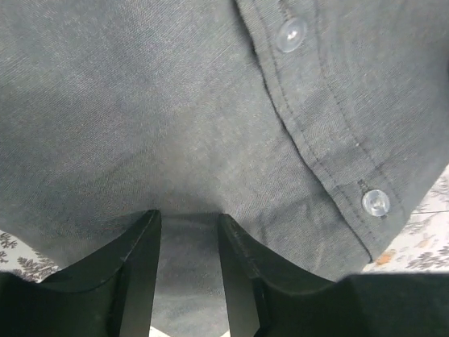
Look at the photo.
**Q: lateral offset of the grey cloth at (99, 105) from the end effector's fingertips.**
Estimate: 3.2 centimetres left.

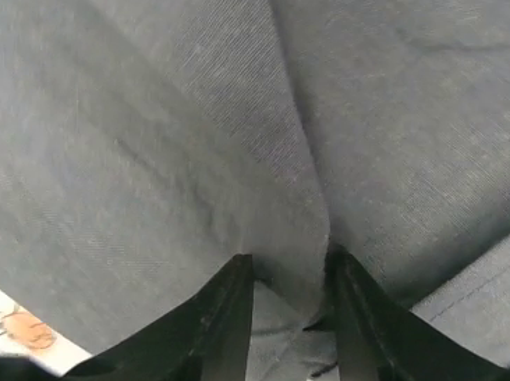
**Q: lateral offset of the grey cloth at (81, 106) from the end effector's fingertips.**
Estimate: 5.6 centimetres left.

